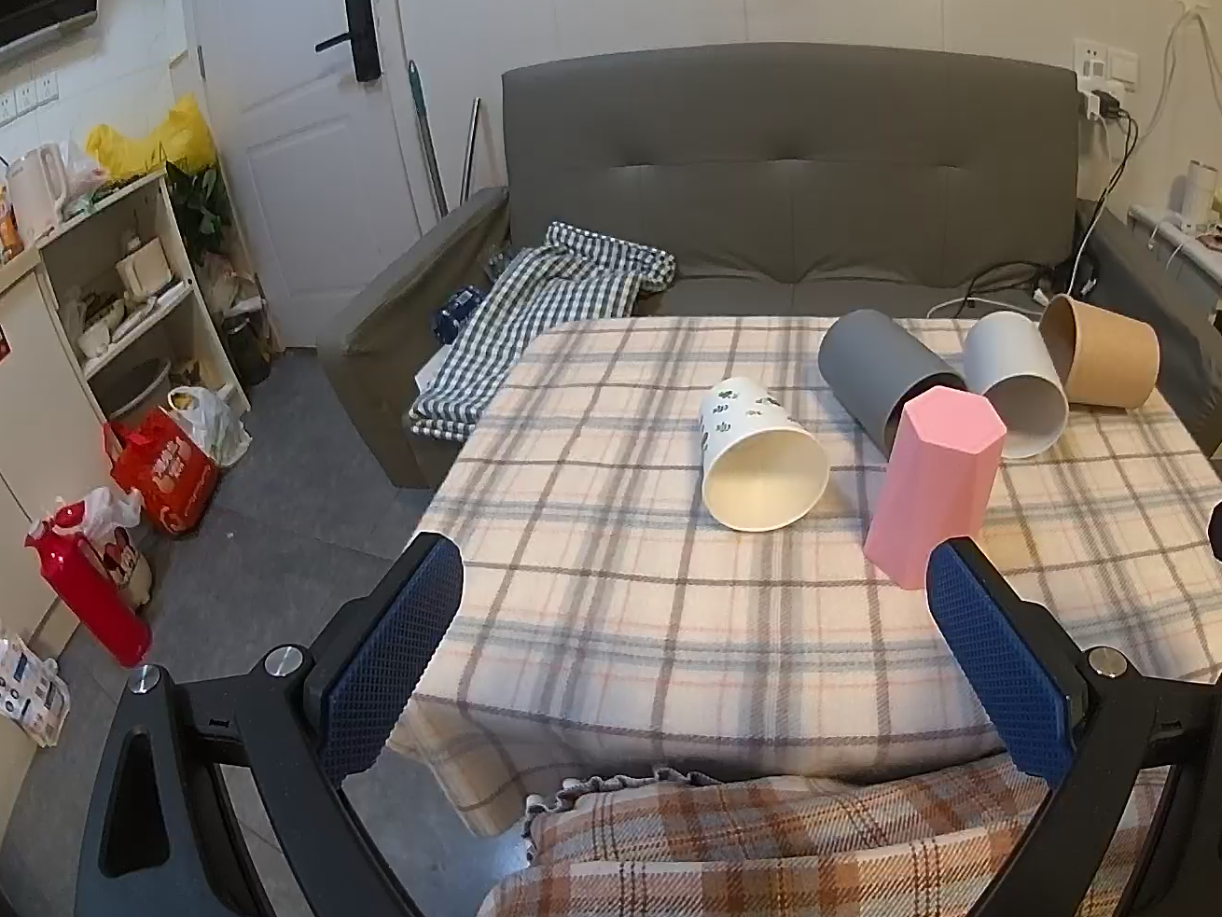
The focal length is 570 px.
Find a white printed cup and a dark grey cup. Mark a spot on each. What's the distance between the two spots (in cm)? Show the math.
White printed cup: at (758, 455), depth: about 32.2 cm
Dark grey cup: at (878, 378), depth: about 35.3 cm
Gap across the image: about 9.2 cm
Depth gap = 35.3 - 32.2 = 3.1 cm
Distance = sqrt(gap across the image^2 + depth gap^2) = sqrt(9.2^2 + 3.1^2) = 9.7 cm
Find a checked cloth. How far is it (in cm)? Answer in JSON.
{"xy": [544, 309], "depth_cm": 91.5}
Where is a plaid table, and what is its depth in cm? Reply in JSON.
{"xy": [640, 606], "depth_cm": 28.9}
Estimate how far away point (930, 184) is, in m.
0.955
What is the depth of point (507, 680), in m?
0.250
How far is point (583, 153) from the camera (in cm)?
105.8
